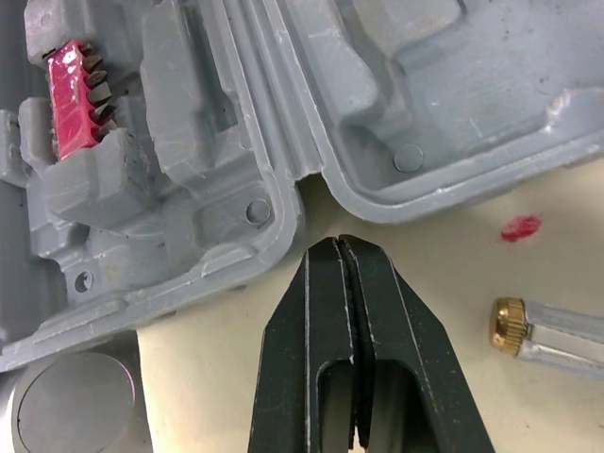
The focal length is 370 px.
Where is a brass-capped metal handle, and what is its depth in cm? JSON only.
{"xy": [528, 330], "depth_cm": 8.5}
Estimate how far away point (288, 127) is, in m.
0.10
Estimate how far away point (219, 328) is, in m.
0.11
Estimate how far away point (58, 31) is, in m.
0.14
